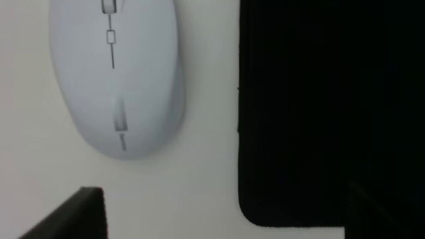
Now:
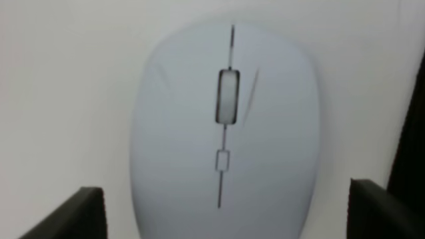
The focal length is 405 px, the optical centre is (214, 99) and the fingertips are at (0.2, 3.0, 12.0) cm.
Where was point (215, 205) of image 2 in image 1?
[111, 66]
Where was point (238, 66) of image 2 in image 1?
out of view
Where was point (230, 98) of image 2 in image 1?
out of view
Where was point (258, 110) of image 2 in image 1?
[130, 3]
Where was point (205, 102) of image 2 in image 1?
[93, 2]
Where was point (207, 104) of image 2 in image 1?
[94, 4]
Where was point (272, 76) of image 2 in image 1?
out of view
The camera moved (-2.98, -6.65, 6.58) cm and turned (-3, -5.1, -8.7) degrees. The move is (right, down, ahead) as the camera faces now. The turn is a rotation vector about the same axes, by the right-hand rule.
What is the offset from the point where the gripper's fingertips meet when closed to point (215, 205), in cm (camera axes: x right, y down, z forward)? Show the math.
Match in image 1: (111, 66)
Lens distortion: small
With the camera's turn undone = (111, 66) rotated by (3, 5.1, 8.7) degrees = (156, 33)
Shift in y = 33 − 205 = -172 px
Pixels from centre = 33 − 99 = -66 px
Depth = (focal length × move down − pixels from centre × move ahead) / shift = (405 × (-6.65) − (-66) × 6.58) / (-172) = (-2693.25 − (-434.28)) / (-172) = -2258.97 / (-172) = 13.1 cm
Right of the camera = (x − centre x) × depth / focal length = (215 − 214) × 13.1 / 405 = 0.0 cm
Down from the camera = (y − centre y) × depth / focal length = (205 − 99) × 13.1 / 405 = 3.4 cm
Offset = (right, down, depth) − fingertips = (0.0, 3.4, 13.1) − (0.2, 3.0, 12.0) = (-0.2, 0.4, 1.1) cm
Would closing now pinch that exact spot? maybe
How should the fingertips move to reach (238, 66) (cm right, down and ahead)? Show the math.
Match in image 1: out of view, so can't triangulate
Depth by eye ≈ 13.4 cm
Right of the camera = (x − centre x) × depth / focal length = (238 − 214) × 13.4 / 405 = 0.8 cm
Down from the camera = (y − centre y) × depth / focal length = (66 − 99) × 13.4 / 405 = -1.1 cm
Offset = (right, down, depth) − fingertips = (0.8, -1.1, 13.4) − (0.2, 3.0, 12.0) = (0.6, -4.1, 1.4) cm
Would closing now pinch that exact spot? no
